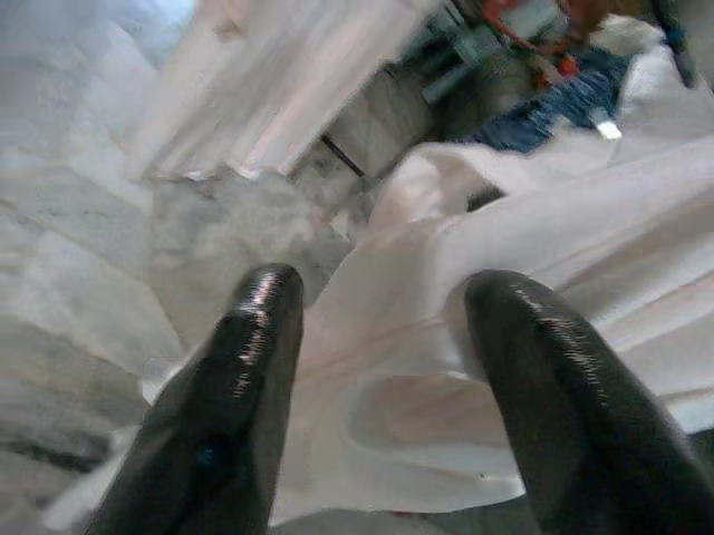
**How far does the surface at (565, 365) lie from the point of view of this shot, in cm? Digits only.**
6.6

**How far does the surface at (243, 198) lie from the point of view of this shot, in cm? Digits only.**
108.7

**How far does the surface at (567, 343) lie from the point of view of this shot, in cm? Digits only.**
6.8

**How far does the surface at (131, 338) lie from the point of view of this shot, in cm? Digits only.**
79.5

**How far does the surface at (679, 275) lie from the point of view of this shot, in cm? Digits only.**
9.6

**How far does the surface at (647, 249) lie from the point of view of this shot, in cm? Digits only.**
10.1

